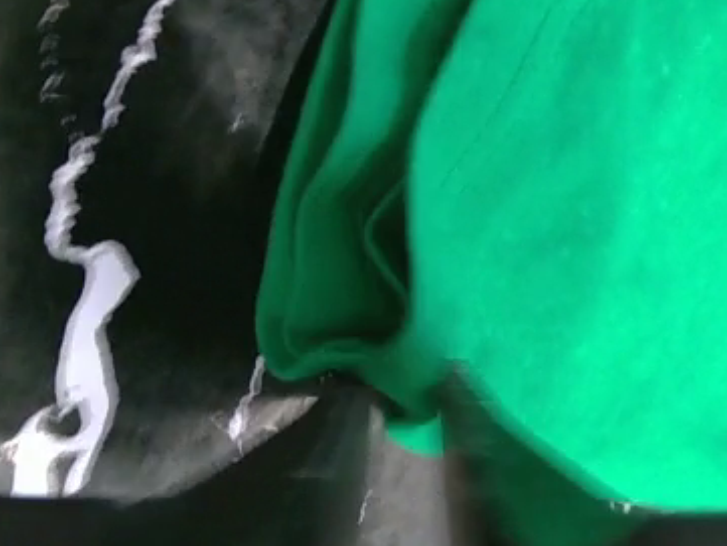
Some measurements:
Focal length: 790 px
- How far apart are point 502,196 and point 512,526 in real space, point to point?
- 0.087m.
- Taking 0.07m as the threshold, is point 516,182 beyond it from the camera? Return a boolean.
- True
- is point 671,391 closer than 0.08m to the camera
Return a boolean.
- False
